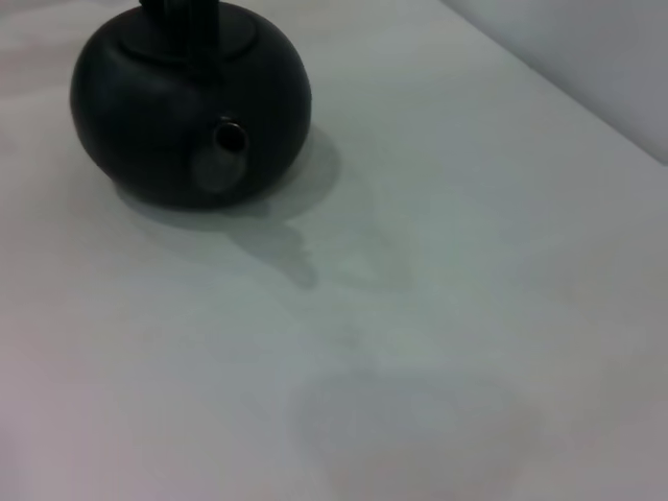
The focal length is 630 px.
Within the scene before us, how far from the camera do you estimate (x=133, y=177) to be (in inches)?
12.75

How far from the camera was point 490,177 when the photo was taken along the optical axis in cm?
39.3

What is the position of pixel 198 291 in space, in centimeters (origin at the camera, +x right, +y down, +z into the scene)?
(-7.2, 2.0, 31.8)

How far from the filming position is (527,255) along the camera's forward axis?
346mm

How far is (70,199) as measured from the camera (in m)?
0.362

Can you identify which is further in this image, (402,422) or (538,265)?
(538,265)

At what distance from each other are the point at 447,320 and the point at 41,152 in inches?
10.51

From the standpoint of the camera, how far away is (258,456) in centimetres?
25.7

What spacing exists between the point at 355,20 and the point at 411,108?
5.23 inches

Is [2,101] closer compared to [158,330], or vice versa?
[158,330]

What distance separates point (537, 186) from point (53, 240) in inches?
10.99

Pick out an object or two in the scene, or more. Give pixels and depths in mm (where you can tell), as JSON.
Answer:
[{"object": "teapot", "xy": [188, 103], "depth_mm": 298}, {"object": "handle", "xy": [183, 12]}]

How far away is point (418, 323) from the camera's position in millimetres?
309

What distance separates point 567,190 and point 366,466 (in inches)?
8.66

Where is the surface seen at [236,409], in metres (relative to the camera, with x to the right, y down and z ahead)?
(-0.045, 0.068, 0.272)

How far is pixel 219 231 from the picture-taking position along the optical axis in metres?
0.350

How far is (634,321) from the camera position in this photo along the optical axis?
31.6 cm

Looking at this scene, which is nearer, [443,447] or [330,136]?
[443,447]
